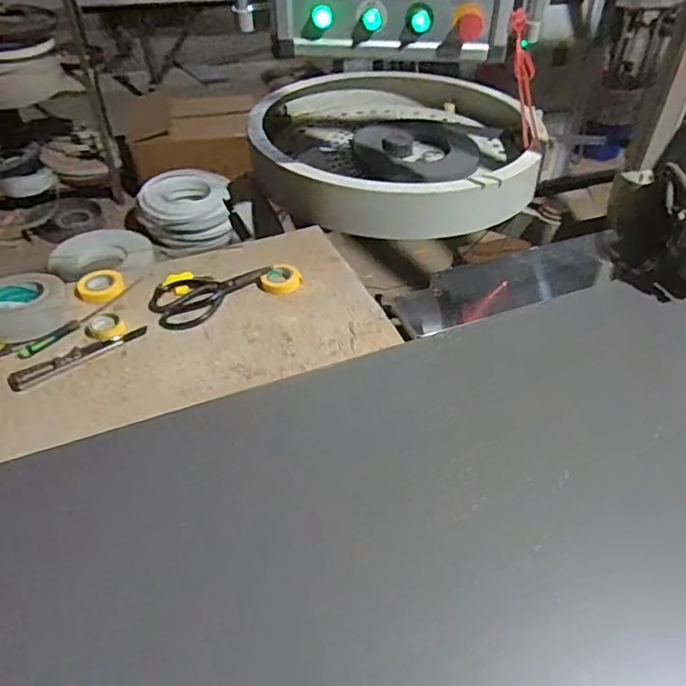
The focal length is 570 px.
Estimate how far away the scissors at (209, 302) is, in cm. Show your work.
Edges: (148, 301), (260, 283)
True span across the view ≈ 18.1 cm
Span in pixels = sqrt((260 - 148)^2 + (301 - 283)^2) = 113 px
Distance from the camera = focal length * true span / span in pixels = 570 * 18.1 / 113 = 91.3 cm
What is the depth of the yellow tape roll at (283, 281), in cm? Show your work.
Edges: (259, 279), (302, 279)
True span across the view ≈ 7.2 cm
Span in pixels = 302 - 259 = 43 px
Distance from the camera = focal length * true span / span in pixels = 570 * 7.2 / 43 = 95.4 cm
